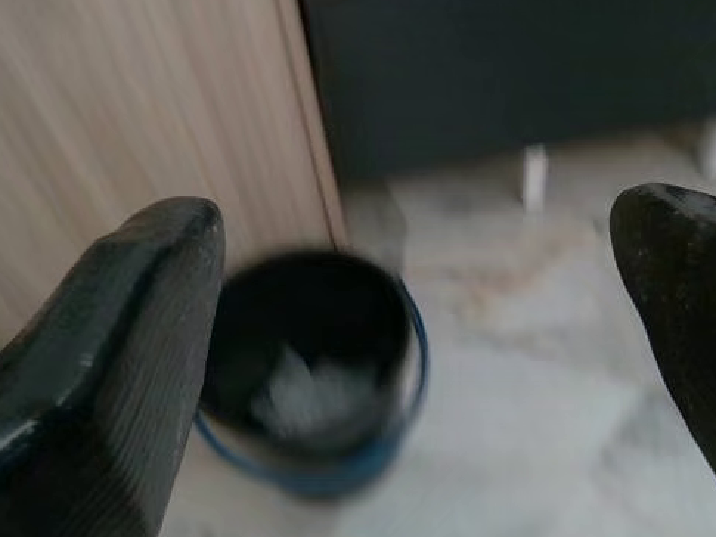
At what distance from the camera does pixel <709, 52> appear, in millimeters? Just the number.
859
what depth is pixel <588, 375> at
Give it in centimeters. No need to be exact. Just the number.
92
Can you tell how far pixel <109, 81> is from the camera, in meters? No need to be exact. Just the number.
0.64
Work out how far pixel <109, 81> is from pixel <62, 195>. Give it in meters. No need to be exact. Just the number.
0.18
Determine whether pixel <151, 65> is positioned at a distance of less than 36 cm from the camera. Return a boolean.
false
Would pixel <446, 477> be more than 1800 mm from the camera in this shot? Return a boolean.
false
